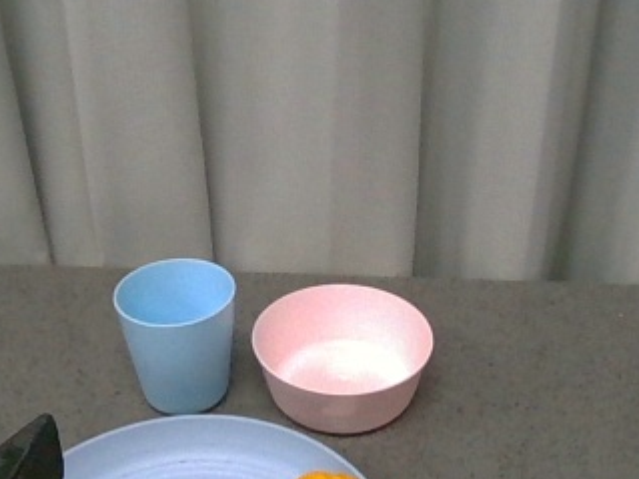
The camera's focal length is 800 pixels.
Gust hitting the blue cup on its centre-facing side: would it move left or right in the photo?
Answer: Left
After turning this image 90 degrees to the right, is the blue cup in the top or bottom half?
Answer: Top
